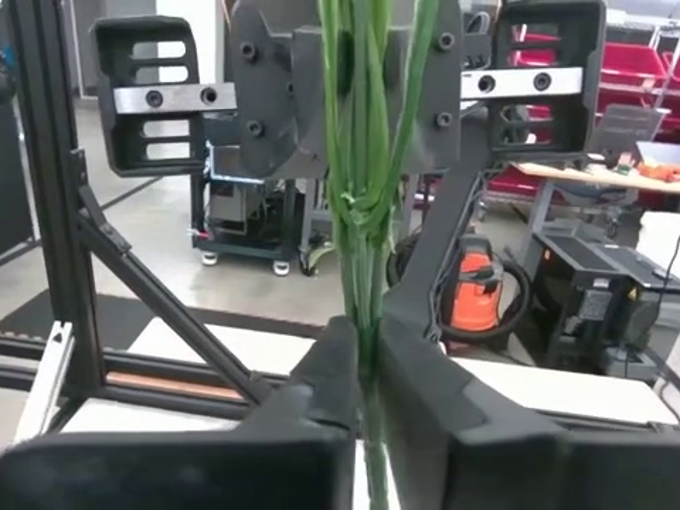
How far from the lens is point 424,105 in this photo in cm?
15.4

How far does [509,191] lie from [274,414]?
3909 mm

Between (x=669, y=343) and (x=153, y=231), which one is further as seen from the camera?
(x=153, y=231)

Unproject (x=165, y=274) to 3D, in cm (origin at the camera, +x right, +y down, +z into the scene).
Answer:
(-100.6, 11.0, 259.2)

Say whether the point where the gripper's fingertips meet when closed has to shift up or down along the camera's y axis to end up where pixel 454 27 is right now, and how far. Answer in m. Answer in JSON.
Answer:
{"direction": "up", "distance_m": 0.093}

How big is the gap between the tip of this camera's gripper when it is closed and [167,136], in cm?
12.2

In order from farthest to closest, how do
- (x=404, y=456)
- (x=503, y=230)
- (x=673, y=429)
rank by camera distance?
(x=503, y=230)
(x=673, y=429)
(x=404, y=456)

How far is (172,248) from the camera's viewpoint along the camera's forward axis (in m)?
2.908

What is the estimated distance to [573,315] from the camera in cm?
200.7

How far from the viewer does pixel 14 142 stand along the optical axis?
8.203 feet

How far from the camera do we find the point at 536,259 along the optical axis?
7.540 ft

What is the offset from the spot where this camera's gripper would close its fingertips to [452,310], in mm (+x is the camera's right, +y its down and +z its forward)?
(471, 219, 1856)

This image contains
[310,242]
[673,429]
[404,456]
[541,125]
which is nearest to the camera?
[404,456]

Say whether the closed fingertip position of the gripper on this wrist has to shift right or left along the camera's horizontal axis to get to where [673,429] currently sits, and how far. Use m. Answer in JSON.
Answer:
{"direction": "right", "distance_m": 0.393}

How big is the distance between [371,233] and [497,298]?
80.95 inches

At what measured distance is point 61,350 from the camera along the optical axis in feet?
1.564

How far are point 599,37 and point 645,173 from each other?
10.420 feet

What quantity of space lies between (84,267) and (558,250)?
2.111 m

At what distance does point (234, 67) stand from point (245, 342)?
55.4 centimetres

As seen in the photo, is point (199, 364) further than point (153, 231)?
No

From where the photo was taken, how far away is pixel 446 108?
155 mm

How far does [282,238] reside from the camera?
281.5 cm

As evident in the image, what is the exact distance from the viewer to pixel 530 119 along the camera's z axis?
7.26 inches

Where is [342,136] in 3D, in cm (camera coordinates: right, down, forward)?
(0.0, -2.5, 9.7)

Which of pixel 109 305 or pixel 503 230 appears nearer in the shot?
pixel 109 305

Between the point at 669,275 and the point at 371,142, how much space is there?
235.4cm

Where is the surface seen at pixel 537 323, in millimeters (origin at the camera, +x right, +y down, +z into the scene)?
(955, 332, 2241)
